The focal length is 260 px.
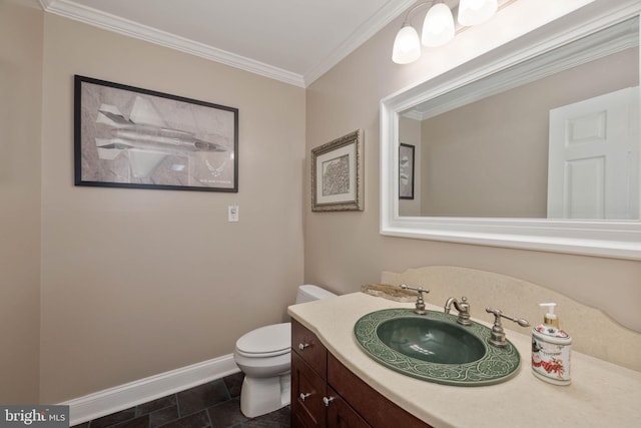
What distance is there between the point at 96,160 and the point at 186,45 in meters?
0.98

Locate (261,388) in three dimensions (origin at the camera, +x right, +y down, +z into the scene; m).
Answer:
(-0.36, 1.06, 1.56)

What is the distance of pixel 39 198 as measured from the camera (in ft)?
4.64

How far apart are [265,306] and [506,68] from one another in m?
2.10

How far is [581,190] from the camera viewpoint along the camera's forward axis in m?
0.84

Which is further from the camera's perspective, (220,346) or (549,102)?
(220,346)

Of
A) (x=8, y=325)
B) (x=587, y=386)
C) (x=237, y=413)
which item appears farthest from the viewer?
(x=237, y=413)

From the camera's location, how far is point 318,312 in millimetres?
1114

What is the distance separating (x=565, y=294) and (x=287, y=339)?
1.38 meters

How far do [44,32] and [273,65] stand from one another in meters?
1.34

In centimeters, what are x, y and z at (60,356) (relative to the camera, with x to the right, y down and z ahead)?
(-150, 82, 148)

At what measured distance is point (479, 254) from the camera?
42.1 inches

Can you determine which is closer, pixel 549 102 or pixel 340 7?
pixel 549 102

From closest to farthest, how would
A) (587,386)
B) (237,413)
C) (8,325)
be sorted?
(587,386), (8,325), (237,413)

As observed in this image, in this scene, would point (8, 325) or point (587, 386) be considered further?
point (8, 325)

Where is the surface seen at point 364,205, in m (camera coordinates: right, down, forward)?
(0.28, -0.05, 1.64)

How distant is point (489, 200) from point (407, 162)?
463 mm

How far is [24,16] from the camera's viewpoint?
131cm

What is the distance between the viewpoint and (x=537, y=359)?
69cm

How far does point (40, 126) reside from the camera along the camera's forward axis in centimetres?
141

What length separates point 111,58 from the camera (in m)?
1.59

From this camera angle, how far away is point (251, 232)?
2064 mm

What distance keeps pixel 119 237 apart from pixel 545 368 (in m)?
2.10
